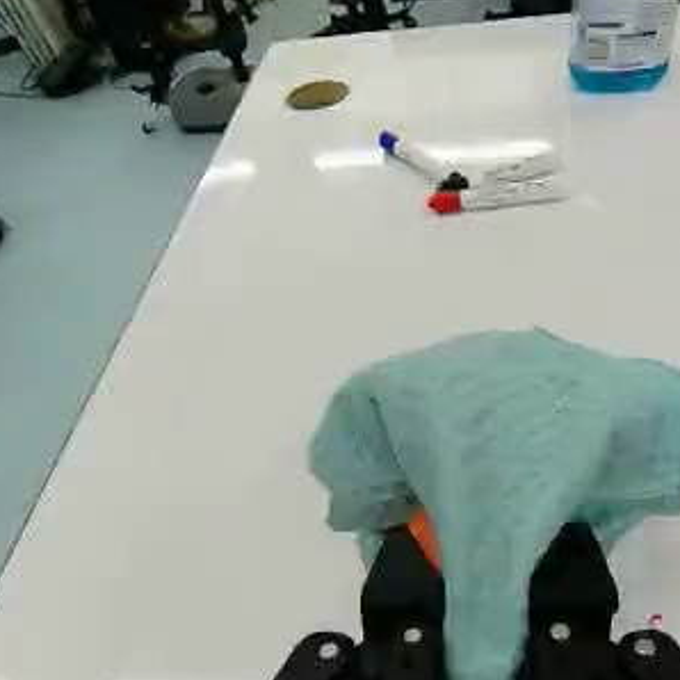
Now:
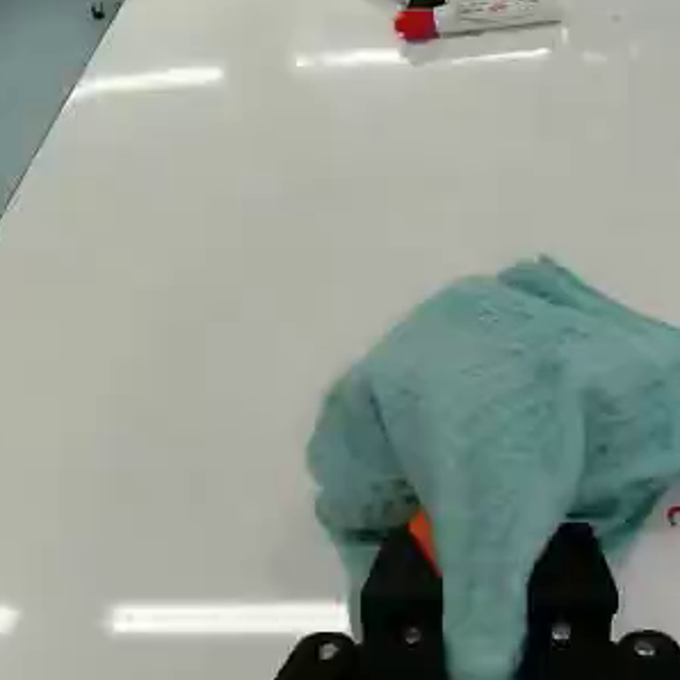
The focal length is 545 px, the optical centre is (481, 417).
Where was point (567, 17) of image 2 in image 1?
[569, 192]
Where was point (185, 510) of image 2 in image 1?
[269, 611]
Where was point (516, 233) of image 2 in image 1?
hidden
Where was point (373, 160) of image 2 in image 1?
[413, 317]
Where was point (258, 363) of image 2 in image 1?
[324, 489]
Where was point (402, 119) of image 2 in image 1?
[436, 281]
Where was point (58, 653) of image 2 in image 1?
out of view
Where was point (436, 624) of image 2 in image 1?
moved
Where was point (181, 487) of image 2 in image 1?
[264, 592]
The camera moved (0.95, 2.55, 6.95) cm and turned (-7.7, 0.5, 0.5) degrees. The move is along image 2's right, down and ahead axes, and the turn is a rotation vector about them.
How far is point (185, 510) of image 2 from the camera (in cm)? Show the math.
Same point in image 1: (269, 611)
Lens distortion: small
Without the rotation = (269, 611) rotated by (7.7, -0.5, -0.5) degrees = (273, 534)
Parallax in x = 273 - 185 = 88 px
Pixels from centre = 273 - 481 = -208 px
Depth = (focal length * move right - pixels from centre * move ahead) / parallax = (545 * 0.95 - (-208) * 6.95) / 88 = (517.75 - (-1445.6)) / 88 = 1963.35 / 88 = 22.3 cm
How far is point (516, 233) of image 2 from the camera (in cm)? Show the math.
Same point in image 1: hidden, so can't triangulate
Estimated depth ~ 29.5 cm
